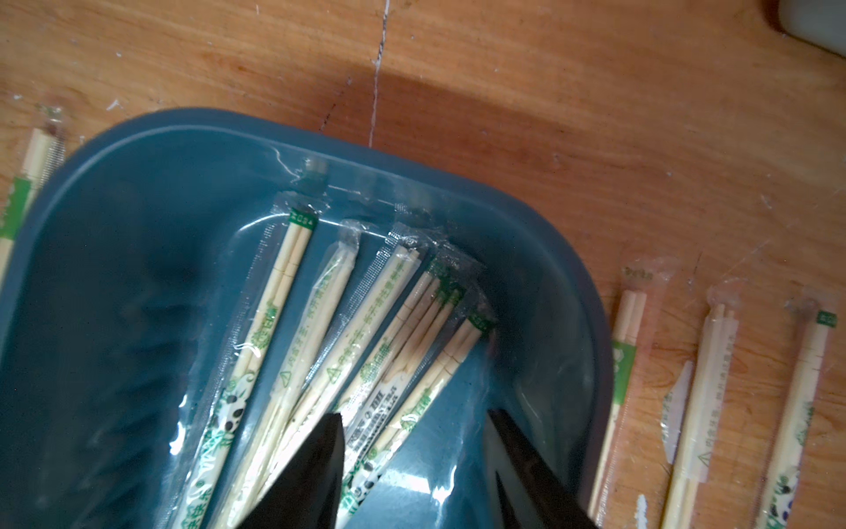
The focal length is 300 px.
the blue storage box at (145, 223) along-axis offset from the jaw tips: 1.4 inches
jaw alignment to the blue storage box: left: 3.7 inches; up: 2.0 inches
